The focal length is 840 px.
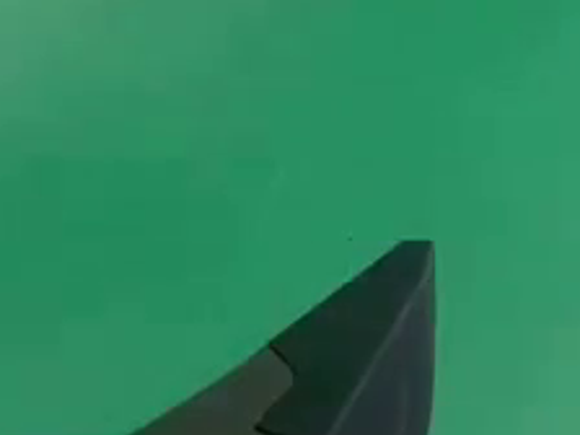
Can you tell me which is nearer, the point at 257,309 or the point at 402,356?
the point at 402,356

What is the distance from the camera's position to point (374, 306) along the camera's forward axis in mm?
85

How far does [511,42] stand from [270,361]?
0.231m

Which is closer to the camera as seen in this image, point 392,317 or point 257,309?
point 392,317

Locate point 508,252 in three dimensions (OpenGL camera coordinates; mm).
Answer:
(76, -13, -287)

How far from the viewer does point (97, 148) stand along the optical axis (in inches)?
9.59

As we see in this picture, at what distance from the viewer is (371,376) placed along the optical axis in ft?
0.242

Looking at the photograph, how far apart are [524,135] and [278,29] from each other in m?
0.094

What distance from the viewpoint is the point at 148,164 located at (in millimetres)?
248

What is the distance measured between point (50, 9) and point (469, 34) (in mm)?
128

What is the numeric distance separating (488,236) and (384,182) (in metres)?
0.043

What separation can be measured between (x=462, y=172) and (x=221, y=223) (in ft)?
0.265

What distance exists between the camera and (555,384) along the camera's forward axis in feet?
0.976

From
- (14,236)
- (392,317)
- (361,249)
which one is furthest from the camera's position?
(361,249)

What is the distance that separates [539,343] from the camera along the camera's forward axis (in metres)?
0.294

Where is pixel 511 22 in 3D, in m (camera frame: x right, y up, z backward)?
(0.076, 0.067, -0.279)

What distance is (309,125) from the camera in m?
0.261

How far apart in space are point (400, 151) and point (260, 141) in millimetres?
46

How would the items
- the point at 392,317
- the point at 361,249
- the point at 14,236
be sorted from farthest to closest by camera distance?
the point at 361,249 > the point at 14,236 > the point at 392,317

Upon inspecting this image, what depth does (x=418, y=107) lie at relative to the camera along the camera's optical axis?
271 mm

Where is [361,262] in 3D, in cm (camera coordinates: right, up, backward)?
(2.3, -1.4, -27.0)

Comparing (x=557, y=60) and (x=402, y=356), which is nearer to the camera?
(x=402, y=356)

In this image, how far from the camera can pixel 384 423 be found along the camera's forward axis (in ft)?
0.271
